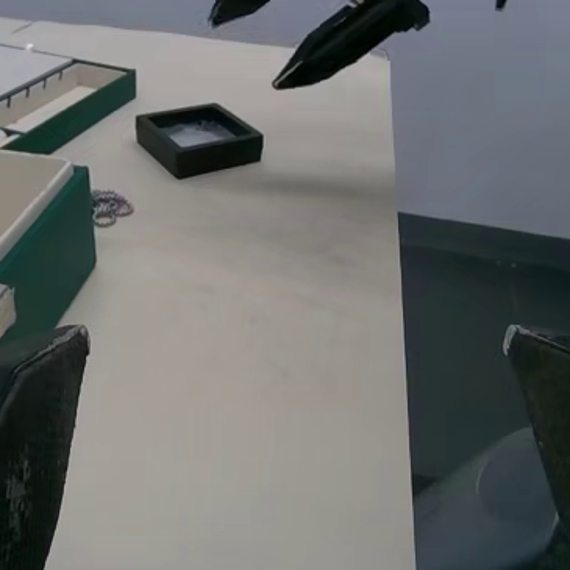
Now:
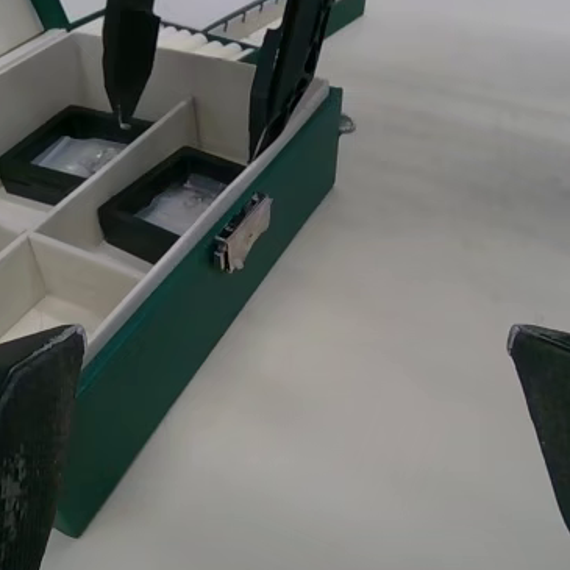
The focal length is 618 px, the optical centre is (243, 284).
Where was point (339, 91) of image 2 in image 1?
[85, 170]
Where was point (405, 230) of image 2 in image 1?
[177, 306]
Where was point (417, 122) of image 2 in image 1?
[185, 196]
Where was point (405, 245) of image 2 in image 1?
[178, 322]
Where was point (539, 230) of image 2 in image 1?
[307, 290]
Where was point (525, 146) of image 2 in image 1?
[288, 211]
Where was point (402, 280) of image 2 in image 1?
[177, 359]
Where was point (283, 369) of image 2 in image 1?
hidden
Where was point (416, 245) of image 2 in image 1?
[189, 321]
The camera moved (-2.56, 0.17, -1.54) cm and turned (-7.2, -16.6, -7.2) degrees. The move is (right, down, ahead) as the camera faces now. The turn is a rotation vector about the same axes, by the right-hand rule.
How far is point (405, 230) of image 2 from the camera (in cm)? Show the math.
Match in image 1: (177, 306)
Lens distortion: small
Corrected for the turn = (177, 306) rotated by (7.2, 16.6, 7.2) degrees = (360, 231)
Shift in x = 360 - 405 = -45 px
Pixels from centre = 360 - 243 = 117 px
Depth = (focal length · move right - pixels from centre · move ahead) / shift = (618 · (-2.56) - 117 · (-1.54)) / (-45) = (-1582.08 - (-180.18)) / (-45) = -1401.9 / (-45) = 31.2 cm
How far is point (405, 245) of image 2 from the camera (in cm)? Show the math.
Match in image 1: (178, 322)
Lens distortion: small
Corrected for the turn = (178, 322) rotated by (7.2, 16.6, 7.2) degrees = (359, 247)
Shift in x = 359 - 405 = -46 px
Pixels from centre = 359 - 243 = 116 px
Depth = (focal length · move right - pixels from centre · move ahead) / shift = (618 · (-2.56) - 116 · (-1.54)) / (-46) = (-1582.08 - (-178.64)) / (-46) = -1403.44 / (-46) = 30.5 cm
